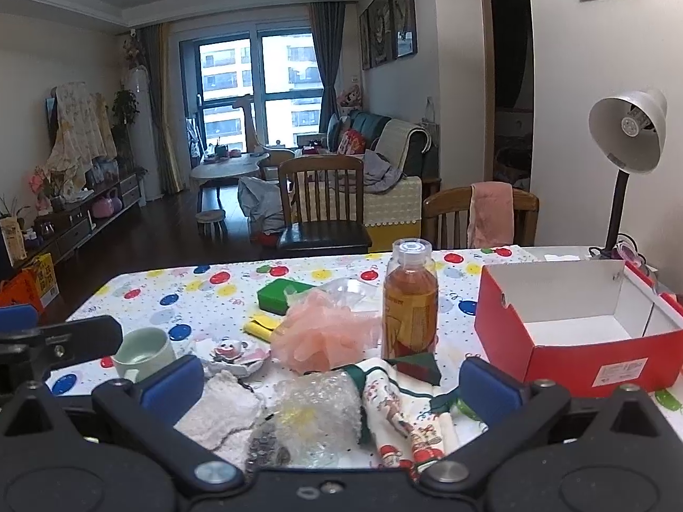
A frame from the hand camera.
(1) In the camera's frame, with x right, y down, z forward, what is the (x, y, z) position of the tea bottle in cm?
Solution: (8.4, 3.8, 42.6)
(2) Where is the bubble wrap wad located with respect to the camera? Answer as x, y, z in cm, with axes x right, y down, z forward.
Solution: (-2.3, 14.2, 37.1)
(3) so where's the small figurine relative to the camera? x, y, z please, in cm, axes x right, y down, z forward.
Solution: (-13.9, 11.7, 52.6)
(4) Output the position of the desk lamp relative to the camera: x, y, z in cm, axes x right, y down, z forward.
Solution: (48.0, -20.9, 48.9)
